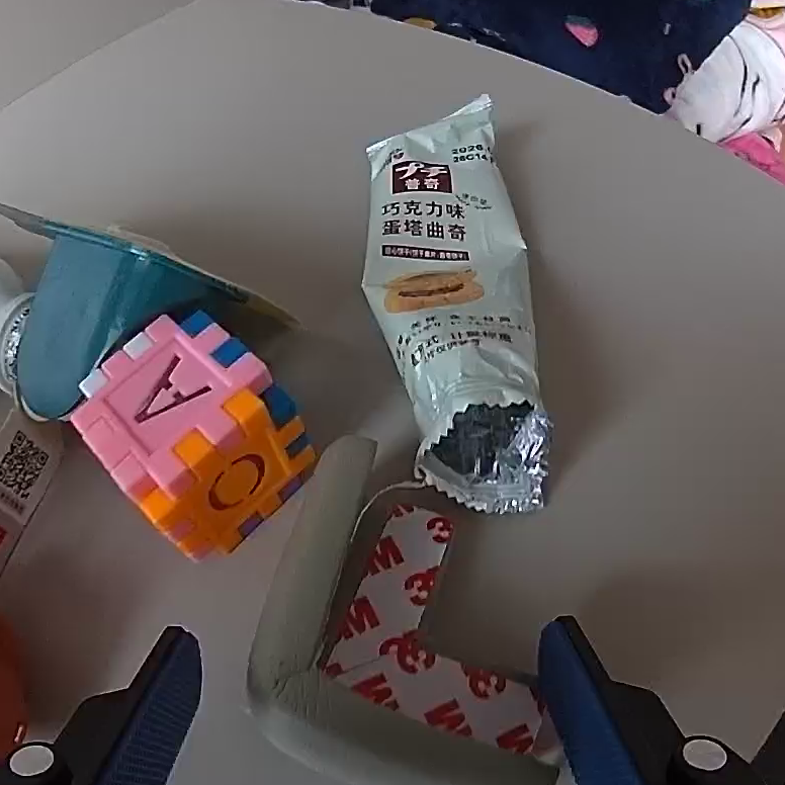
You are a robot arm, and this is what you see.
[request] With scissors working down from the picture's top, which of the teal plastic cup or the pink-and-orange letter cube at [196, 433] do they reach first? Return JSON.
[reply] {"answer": "the teal plastic cup"}
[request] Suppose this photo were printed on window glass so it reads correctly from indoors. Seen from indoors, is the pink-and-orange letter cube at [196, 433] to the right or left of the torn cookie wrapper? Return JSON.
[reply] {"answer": "left"}
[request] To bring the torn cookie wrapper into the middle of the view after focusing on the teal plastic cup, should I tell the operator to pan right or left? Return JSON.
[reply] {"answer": "right"}
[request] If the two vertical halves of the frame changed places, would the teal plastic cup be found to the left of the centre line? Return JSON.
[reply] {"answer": "no"}
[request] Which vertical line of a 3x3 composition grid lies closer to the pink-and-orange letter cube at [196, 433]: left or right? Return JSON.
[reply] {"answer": "left"}
